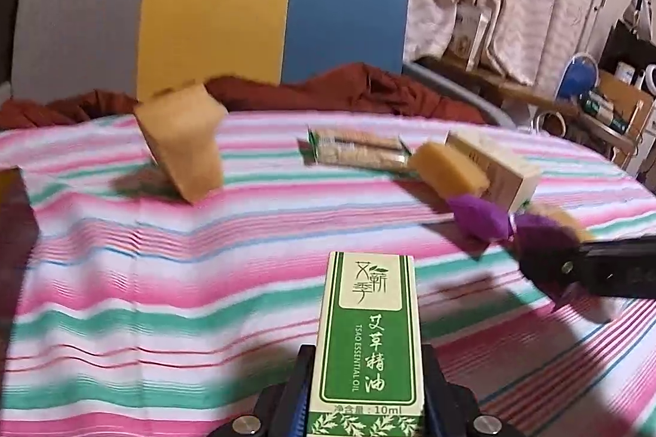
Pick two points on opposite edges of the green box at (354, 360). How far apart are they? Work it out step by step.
True span ≈ 3.1 cm
Edge pixels: (315, 358), (421, 365)
Span in pixels = sqrt((421 - 315)^2 + (365 - 358)^2) = 106 px
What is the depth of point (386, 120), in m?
0.494
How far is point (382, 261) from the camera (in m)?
0.129
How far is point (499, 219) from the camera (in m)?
0.276
